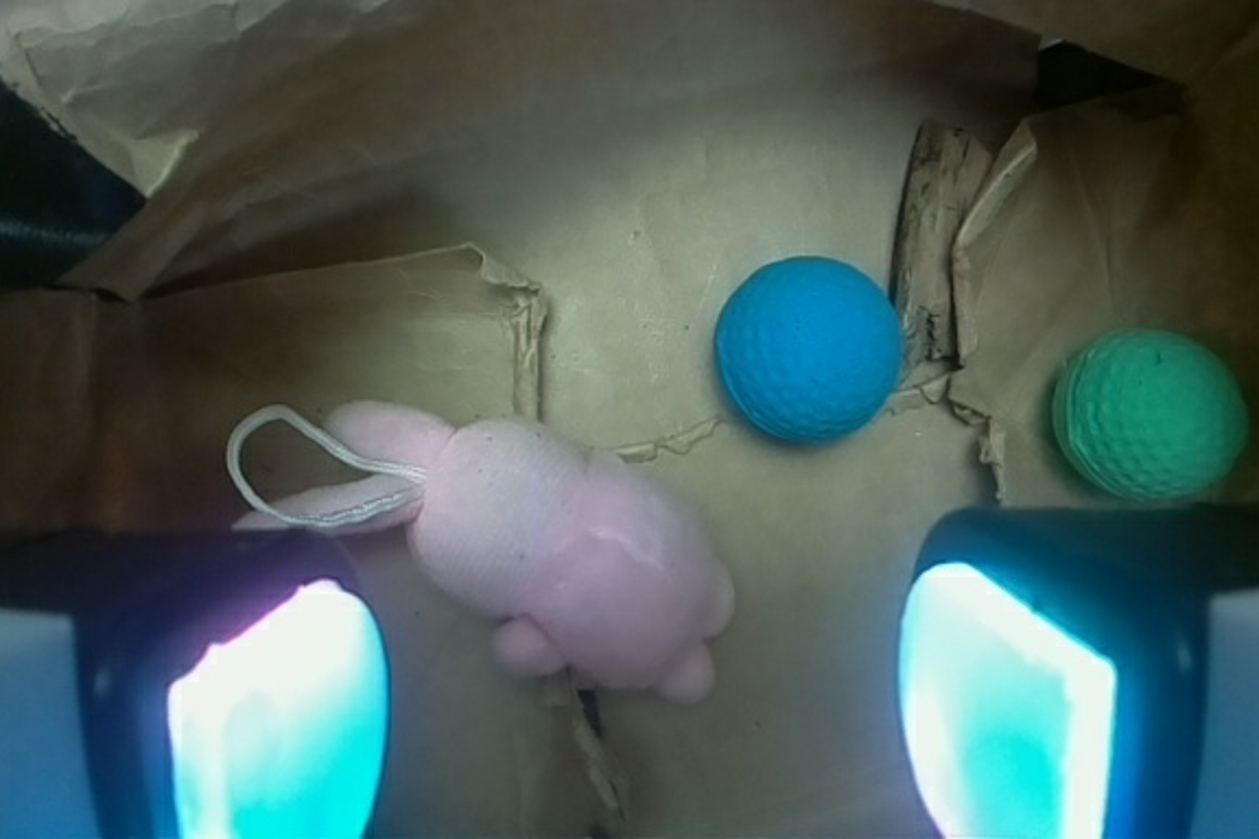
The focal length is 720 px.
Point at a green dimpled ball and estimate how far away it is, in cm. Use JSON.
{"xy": [1150, 416], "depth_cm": 15.2}
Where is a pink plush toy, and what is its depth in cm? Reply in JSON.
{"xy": [569, 545], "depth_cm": 13.3}
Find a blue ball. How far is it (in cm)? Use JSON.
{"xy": [807, 350], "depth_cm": 14.9}
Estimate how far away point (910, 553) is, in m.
0.177
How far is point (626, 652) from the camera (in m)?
0.136
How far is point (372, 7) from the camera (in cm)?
8.6
